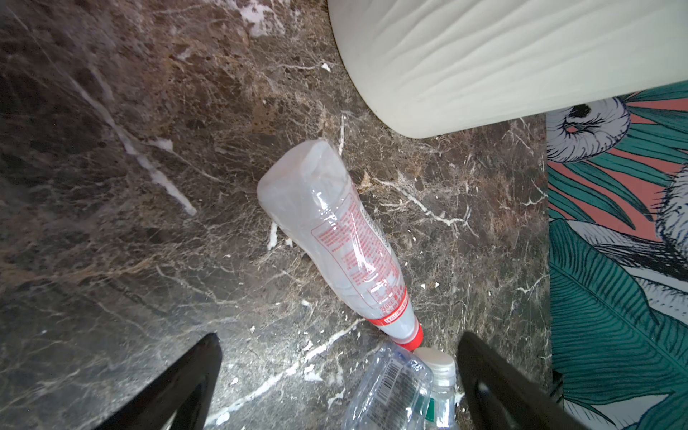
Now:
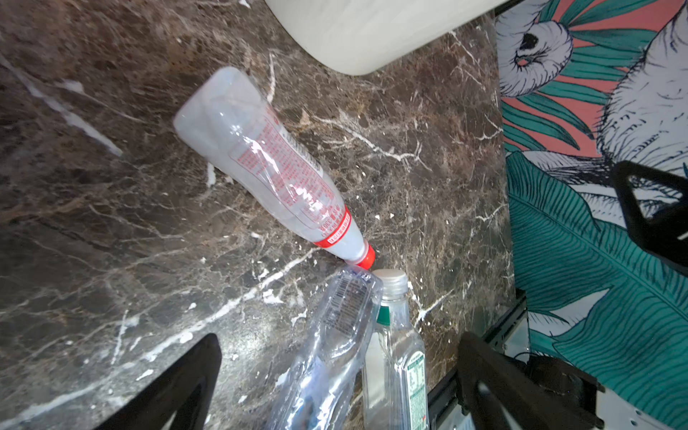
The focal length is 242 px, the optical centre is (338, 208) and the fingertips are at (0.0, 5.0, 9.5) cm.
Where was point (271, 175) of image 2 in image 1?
[346, 253]
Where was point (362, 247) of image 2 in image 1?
[413, 325]
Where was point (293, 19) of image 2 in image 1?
[370, 87]
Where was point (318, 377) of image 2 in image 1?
out of view
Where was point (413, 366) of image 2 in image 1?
out of view
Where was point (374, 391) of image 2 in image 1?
out of view
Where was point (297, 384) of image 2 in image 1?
out of view
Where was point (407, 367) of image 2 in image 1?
out of view
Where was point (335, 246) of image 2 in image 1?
[389, 325]
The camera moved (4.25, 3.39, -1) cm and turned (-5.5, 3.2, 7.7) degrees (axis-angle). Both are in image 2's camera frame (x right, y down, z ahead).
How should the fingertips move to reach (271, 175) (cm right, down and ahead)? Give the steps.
Same point in image 1: (346, 253)
Lens distortion: small
Without the rotation = (346, 253) rotated by (5.5, -3.2, -7.7) degrees = (337, 229)
Shift in x = 337 - 271 = 66 px
Pixels from centre = 337 - 338 = -1 px
Depth = (focal length × move right - pixels from centre × move ahead) / shift = (242 × 4.25 - (-1) × (-1)) / 66 = (1028.5 - 1) / 66 = 1027.5 / 66 = 15.6 cm
Right of the camera = (x - centre x) × depth / focal length = (271 - 338) × 15.6 / 242 = -4.3 cm
Down from the camera = (y - centre y) × depth / focal length = (175 - 208) × 15.6 / 242 = -2.1 cm
Offset = (right, down, depth) - fingertips = (-4.3, -2.1, 15.6) - (0.0, 5.0, 9.5) = (-4.3, -7.1, 6.1) cm
If I closed now, would that point be between the fingertips? no
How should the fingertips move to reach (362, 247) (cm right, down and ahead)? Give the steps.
Same point in image 1: (413, 325)
Lens distortion: small
Without the rotation = (413, 325) rotated by (5.5, -3.2, -7.7) degrees = (409, 286)
Shift in x = 409 - 362 = 47 px
Pixels from centre = 409 - 338 = 71 px
Depth = (focal length × move right - pixels from centre × move ahead) / shift = (242 × 4.25 - 71 × (-1)) / 47 = (1028.5 - (-71)) / 47 = 1099.5 / 47 = 23.4 cm
Right of the camera ≈ 2.4 cm
Down from the camera ≈ 3.5 cm
Offset = (right, down, depth) - fingertips = (2.4, 3.5, 23.4) - (0.0, 5.0, 9.5) = (2.4, -1.5, 13.9) cm
If I closed now, would that point be between the fingertips? no
